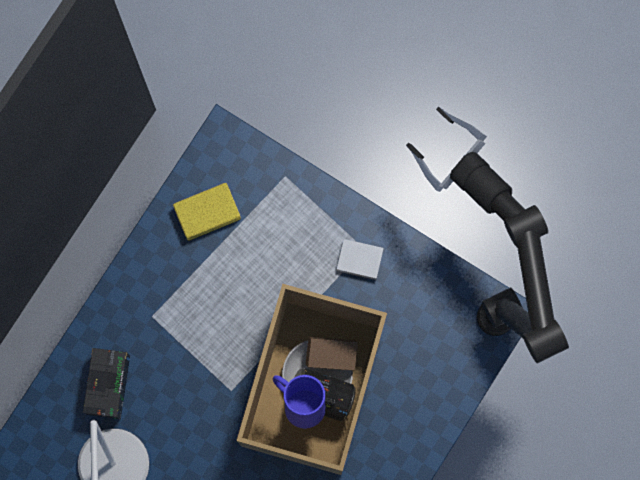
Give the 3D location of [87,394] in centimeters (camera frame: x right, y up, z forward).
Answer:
(-44.2, -29.4, 379.4)

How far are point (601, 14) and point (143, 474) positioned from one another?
5.216 ft

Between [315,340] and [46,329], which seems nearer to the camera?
[315,340]

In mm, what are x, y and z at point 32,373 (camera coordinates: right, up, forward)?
(-646, -300, 4485)

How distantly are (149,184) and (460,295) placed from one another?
0.961m

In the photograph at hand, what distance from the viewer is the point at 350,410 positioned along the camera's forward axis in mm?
3761

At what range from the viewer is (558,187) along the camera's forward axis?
4.548m

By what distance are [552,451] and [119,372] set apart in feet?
3.730

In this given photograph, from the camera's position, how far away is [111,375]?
3.799 meters

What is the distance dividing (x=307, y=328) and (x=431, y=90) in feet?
2.996

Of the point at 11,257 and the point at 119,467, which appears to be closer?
the point at 119,467

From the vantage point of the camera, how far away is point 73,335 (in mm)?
3884

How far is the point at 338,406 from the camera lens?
375.2 centimetres

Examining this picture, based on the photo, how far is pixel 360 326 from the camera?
152.83 inches

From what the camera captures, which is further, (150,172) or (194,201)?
(150,172)

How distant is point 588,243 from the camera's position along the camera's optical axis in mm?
4528

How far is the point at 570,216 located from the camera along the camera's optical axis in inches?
178.65
